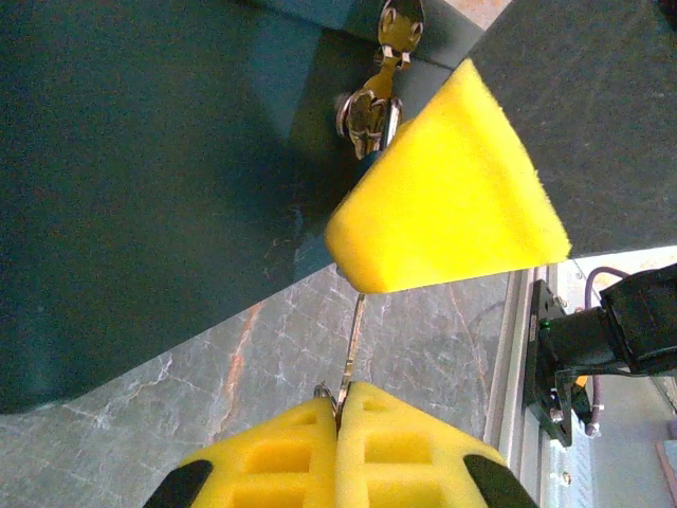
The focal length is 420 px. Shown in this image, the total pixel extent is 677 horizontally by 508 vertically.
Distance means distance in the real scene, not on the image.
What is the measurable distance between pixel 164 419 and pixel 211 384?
0.076 feet

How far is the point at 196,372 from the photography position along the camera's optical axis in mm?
170

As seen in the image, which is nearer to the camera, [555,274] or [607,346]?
[607,346]

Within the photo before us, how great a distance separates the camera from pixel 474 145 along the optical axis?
0.063 metres

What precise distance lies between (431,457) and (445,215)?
0.039m

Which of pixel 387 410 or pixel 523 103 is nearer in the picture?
pixel 523 103

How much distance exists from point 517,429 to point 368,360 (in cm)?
18.3

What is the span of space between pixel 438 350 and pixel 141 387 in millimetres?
211

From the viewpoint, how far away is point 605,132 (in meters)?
0.059

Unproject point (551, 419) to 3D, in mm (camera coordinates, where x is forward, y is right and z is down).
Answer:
(373, 197, 149)

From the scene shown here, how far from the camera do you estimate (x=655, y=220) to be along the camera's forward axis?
5.9cm

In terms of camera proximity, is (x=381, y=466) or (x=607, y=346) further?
(x=607, y=346)

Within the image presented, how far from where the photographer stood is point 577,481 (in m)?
0.375

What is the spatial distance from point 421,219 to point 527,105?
0.077 ft

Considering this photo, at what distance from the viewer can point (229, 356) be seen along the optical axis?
184 mm

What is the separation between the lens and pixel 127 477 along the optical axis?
0.456 ft

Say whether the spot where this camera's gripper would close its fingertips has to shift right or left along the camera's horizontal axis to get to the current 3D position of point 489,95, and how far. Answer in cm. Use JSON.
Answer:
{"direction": "right", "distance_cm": 2.2}

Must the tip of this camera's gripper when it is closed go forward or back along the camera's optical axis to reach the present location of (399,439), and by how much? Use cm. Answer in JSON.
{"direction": "back", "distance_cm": 2.2}

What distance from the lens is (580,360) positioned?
400mm

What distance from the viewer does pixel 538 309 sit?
18.14 inches

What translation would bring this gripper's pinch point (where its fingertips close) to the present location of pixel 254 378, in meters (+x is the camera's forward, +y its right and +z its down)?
(0.095, -0.037, 0.021)

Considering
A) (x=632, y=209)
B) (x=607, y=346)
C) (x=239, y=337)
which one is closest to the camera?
(x=632, y=209)

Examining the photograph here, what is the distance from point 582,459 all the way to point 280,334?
0.370 meters

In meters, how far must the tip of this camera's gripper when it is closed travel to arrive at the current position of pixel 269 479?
0.036

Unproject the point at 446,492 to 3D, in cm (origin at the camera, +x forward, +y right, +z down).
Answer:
(5.7, 1.6, 3.3)

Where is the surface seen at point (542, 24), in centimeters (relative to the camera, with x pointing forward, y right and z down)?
(5.9, 3.0, -3.3)

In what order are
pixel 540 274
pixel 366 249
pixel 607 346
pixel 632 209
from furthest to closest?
pixel 540 274 → pixel 607 346 → pixel 366 249 → pixel 632 209
